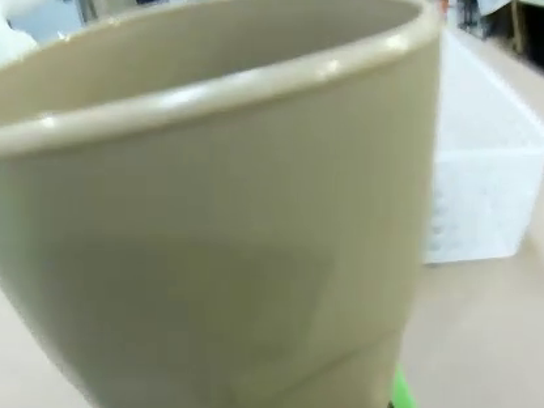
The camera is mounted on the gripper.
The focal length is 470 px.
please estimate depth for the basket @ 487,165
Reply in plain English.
Measured from the camera, the basket @ 487,165 is 20.3 cm away.
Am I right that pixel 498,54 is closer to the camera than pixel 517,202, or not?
No
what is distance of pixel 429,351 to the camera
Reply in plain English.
From where the picture was taken, pixel 429,351 is about 20.1 cm away.
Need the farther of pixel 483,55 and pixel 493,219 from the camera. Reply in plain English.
Comparing pixel 493,219 and pixel 483,55, the more distant object is pixel 483,55.
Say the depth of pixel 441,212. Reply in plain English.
From the lens, pixel 441,212 is about 22.5 cm away.
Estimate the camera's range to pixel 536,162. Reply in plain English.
The estimated depth of pixel 536,162 from the camera is 20.1 cm.
